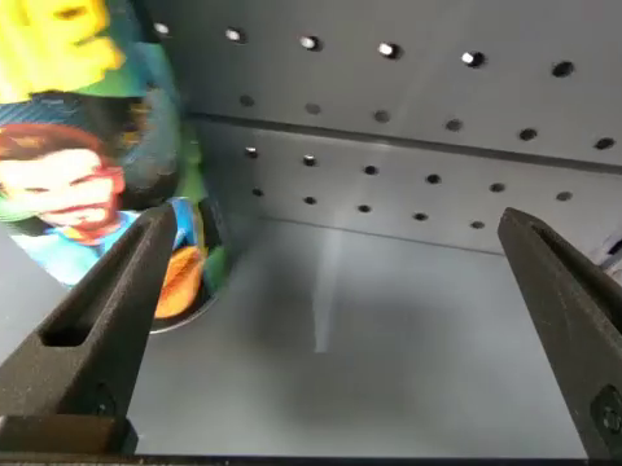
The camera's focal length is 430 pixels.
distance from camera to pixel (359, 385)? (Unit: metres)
0.177m.
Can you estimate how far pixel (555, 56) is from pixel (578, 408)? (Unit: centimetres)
9.8cm.
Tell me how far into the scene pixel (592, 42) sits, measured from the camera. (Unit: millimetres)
117mm.
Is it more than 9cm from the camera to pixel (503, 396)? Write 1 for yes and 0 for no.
1
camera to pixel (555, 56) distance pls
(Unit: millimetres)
123mm.
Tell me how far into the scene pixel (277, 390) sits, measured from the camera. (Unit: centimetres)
17.6cm.
